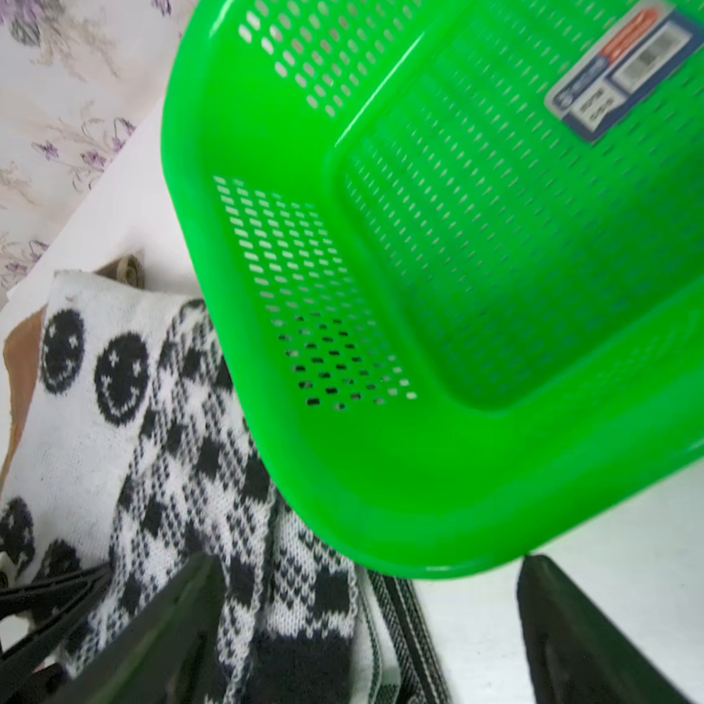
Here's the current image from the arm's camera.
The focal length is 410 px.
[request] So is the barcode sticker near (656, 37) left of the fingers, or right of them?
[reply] Right
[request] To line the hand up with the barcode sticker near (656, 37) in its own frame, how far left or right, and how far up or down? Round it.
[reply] 5 in to the right, 5 in up
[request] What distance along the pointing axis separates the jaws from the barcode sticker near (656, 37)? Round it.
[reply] Around 6 in
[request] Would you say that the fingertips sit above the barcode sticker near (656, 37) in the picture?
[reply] No
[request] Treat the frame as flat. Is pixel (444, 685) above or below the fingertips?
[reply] Below
